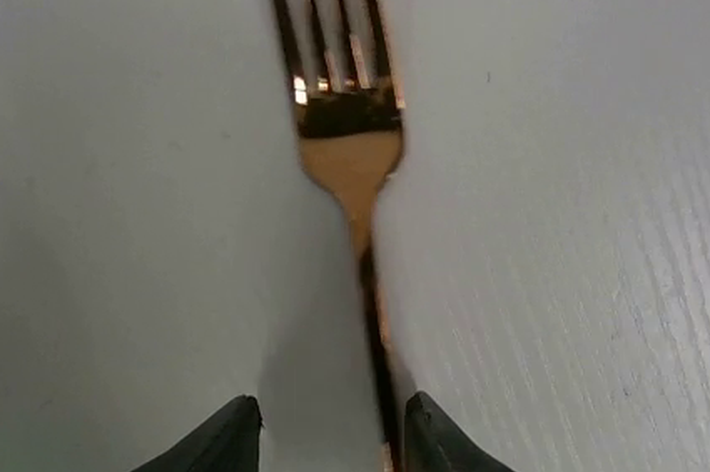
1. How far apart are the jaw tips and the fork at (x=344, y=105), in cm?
~6.6 centimetres
